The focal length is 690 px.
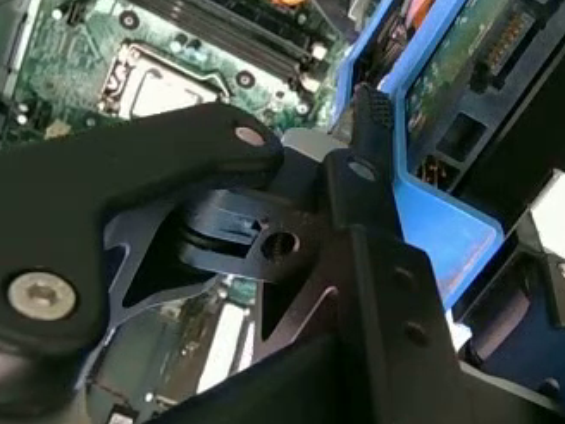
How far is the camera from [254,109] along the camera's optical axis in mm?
434

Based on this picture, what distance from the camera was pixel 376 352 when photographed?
0.255 ft

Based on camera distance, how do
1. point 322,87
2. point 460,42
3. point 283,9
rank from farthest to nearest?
point 322,87 > point 283,9 > point 460,42

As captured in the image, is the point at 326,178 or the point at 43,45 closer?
the point at 326,178

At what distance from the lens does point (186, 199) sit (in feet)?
0.337

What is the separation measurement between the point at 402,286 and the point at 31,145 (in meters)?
0.051

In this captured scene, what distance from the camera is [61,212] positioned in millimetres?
83

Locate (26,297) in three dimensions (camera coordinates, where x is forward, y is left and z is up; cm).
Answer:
(7.2, 2.5, -0.8)

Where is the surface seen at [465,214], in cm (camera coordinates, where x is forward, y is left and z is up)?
(12.6, -3.5, 0.0)

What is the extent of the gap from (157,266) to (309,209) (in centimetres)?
2.5

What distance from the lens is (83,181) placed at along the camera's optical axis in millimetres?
89

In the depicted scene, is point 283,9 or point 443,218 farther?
point 283,9

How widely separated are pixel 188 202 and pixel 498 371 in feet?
0.205

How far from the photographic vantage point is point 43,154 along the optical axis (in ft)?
0.298

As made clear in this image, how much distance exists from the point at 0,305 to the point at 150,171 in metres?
0.031

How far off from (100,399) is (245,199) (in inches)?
12.44

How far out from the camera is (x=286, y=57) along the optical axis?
40.4 centimetres

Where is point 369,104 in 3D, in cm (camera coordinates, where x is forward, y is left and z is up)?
(15.1, -2.0, 2.4)

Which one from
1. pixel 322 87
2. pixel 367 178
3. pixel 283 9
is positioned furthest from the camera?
pixel 322 87

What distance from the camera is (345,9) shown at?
33.0 cm

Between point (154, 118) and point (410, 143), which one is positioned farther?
point (410, 143)

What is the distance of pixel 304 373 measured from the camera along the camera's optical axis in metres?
0.080

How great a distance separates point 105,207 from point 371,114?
2.88 inches
